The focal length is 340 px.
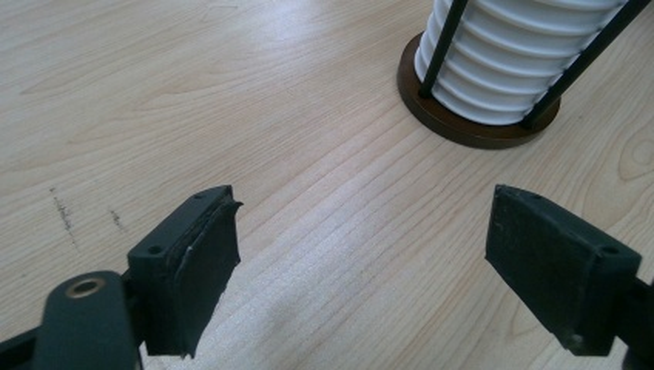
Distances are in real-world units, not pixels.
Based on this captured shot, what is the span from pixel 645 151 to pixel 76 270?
1.080 feet

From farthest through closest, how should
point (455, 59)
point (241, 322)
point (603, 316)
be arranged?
1. point (455, 59)
2. point (241, 322)
3. point (603, 316)

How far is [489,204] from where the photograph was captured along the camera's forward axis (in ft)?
0.610

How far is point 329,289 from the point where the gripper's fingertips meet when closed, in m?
0.064

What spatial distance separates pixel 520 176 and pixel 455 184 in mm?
41

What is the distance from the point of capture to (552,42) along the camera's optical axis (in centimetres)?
15.0

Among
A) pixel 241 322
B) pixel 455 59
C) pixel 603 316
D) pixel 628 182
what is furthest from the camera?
pixel 628 182

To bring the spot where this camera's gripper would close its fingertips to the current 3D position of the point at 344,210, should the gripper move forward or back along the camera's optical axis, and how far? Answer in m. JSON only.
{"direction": "forward", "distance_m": 0.066}

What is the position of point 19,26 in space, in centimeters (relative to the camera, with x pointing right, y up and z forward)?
(-21.6, 11.1, 23.4)

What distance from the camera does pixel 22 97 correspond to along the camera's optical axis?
0.203 metres

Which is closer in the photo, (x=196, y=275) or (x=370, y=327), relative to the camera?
(x=196, y=275)

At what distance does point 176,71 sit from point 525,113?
0.220 metres

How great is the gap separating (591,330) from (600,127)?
211 millimetres

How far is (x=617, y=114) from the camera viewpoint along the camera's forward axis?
8.84 inches

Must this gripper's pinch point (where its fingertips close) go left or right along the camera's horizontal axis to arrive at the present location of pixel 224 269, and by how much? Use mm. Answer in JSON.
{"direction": "left", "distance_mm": 38}

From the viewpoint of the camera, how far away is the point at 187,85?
215 millimetres

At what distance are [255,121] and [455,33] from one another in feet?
0.396

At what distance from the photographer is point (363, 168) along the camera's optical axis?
0.192 meters

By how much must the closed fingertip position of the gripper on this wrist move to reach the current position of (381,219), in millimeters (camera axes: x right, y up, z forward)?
(19, -12, 65)

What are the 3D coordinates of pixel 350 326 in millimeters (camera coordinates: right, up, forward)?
(12, -64, 151)

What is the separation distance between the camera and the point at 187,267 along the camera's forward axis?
6.9cm

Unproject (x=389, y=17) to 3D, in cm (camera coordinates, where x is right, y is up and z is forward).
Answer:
(5.0, 13.1, 26.2)

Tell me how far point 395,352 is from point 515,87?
0.145m

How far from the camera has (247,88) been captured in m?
0.217

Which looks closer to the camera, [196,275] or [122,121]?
[196,275]

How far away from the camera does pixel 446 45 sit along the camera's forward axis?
6.78 inches
